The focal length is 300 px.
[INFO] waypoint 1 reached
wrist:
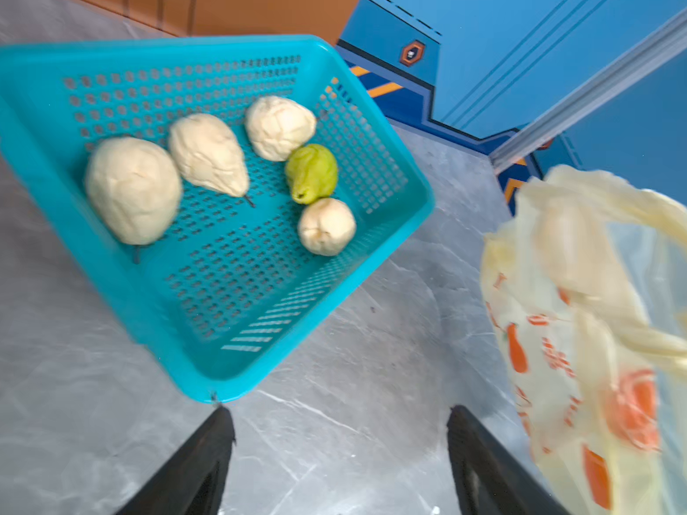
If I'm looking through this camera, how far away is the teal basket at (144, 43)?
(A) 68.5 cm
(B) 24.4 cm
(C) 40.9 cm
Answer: (B)
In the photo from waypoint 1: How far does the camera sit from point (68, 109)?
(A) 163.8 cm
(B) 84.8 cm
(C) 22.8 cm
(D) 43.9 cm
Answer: (C)
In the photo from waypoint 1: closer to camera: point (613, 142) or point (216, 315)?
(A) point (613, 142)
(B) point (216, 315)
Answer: (B)
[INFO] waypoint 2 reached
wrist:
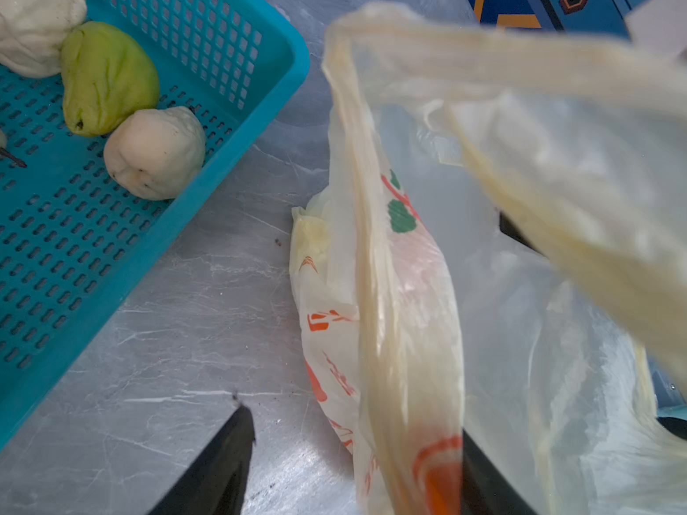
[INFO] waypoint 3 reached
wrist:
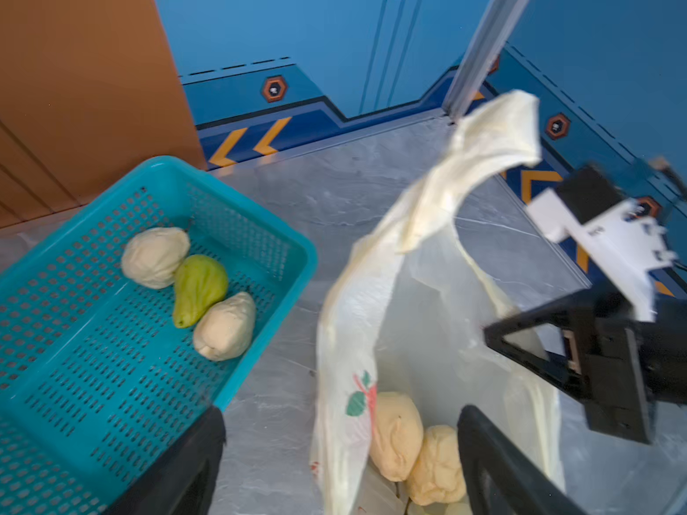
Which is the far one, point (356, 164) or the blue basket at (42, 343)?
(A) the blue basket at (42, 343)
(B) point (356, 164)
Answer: (B)
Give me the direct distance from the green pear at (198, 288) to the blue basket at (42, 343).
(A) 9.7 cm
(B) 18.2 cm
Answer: (B)
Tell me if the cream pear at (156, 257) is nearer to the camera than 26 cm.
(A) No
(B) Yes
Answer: (A)
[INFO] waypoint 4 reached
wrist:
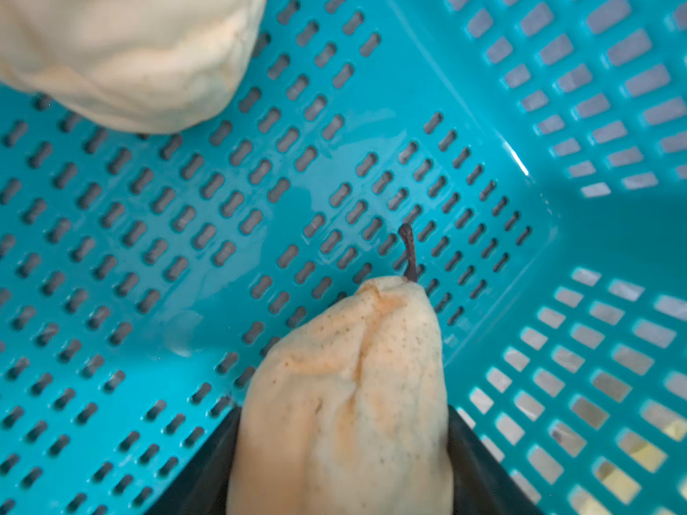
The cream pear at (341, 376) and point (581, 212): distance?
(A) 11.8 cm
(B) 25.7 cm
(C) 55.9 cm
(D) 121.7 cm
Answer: (A)
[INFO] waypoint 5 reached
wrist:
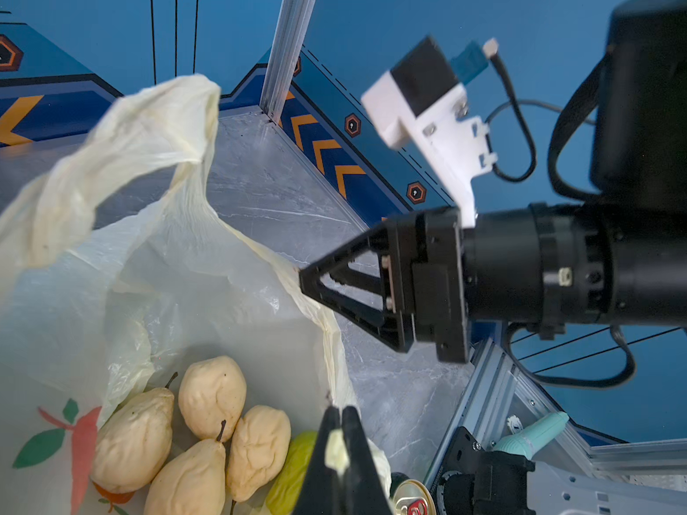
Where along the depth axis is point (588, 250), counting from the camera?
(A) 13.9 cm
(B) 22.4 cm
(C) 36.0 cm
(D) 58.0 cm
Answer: (A)
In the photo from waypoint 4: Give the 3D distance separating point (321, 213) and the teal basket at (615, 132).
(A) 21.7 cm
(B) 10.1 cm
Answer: (B)
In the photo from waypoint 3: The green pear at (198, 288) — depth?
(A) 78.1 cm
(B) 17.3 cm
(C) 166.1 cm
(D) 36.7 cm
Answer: (D)
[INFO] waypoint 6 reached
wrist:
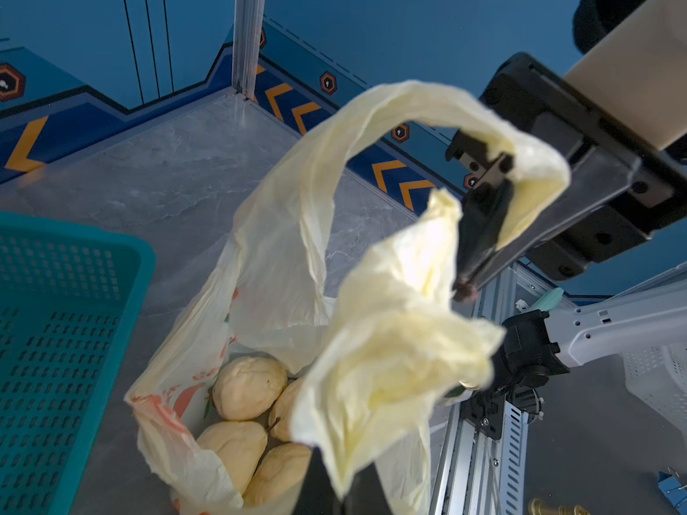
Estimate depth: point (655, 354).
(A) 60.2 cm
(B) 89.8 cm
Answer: (A)
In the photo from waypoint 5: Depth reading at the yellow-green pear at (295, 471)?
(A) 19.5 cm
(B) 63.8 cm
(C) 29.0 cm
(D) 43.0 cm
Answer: (C)
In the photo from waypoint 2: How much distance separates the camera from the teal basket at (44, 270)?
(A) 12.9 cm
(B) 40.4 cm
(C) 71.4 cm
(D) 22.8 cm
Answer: (D)
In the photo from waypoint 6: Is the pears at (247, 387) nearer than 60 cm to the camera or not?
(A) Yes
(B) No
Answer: (A)
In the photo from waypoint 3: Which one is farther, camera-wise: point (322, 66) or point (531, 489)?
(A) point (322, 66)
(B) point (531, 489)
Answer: (A)
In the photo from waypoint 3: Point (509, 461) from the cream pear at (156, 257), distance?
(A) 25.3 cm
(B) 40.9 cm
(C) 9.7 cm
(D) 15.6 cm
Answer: (B)
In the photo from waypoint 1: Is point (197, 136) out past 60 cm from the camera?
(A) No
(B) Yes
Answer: (A)
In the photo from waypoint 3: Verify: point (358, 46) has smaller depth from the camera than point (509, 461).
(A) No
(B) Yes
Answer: (A)
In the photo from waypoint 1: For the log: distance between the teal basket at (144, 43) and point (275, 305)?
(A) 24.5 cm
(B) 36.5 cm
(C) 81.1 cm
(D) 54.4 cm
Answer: (A)
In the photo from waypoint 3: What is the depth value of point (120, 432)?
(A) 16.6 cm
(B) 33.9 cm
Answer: (B)
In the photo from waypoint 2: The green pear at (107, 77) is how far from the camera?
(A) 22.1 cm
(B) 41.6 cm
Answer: (A)
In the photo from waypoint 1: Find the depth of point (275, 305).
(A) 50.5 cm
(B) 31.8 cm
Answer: (B)
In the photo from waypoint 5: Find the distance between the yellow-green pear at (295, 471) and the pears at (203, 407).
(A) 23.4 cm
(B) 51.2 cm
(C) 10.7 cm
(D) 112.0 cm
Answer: (C)
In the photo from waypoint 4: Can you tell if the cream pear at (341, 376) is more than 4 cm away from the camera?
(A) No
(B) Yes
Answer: (B)
